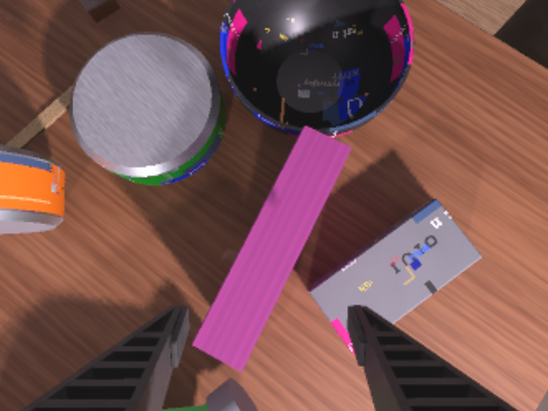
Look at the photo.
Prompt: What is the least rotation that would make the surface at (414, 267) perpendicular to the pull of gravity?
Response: 0°.

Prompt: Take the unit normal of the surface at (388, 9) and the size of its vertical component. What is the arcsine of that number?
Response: 8°.

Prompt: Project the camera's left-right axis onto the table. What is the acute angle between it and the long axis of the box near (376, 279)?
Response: 35°.

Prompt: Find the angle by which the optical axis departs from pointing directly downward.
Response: 8°.

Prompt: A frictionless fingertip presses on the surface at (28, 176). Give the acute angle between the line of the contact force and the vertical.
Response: 67°.

